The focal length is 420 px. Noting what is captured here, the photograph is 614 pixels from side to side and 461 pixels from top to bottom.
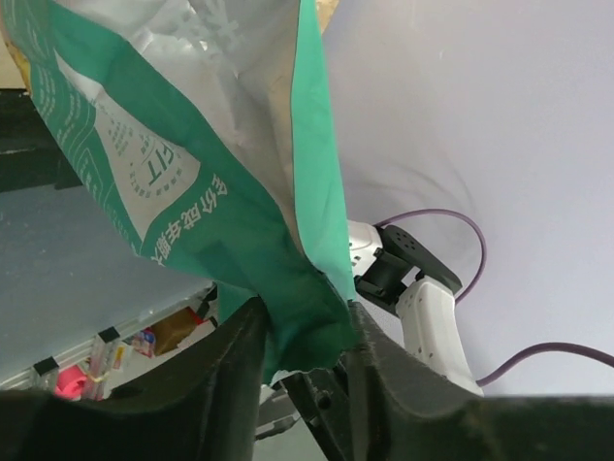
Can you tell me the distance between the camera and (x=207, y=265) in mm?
158

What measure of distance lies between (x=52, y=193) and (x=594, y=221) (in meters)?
0.66

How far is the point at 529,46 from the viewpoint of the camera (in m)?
0.52

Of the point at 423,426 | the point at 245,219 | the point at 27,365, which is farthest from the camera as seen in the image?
the point at 27,365

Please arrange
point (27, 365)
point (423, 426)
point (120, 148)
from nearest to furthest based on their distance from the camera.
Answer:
point (423, 426) → point (120, 148) → point (27, 365)

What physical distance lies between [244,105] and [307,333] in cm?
8.3

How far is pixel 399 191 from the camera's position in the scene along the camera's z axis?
26.69 inches

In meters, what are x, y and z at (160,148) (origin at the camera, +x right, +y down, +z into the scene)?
(-0.056, -0.031, 0.162)

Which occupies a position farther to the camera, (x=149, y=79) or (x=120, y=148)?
(x=120, y=148)

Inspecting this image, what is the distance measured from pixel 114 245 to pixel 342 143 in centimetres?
39.6

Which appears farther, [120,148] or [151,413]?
[120,148]

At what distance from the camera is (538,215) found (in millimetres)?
563

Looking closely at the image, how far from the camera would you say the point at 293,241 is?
14.0cm

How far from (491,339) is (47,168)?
2.134 ft

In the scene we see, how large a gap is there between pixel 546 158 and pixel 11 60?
0.60 metres

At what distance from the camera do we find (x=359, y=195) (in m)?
0.73

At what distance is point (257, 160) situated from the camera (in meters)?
0.14

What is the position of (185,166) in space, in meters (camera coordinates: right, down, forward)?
(-0.045, -0.024, 0.157)

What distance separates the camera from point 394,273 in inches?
21.00

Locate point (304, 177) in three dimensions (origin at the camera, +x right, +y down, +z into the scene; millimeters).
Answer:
(-1, -16, 129)

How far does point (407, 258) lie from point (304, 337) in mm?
402

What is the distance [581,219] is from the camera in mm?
533

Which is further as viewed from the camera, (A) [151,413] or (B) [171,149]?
(B) [171,149]
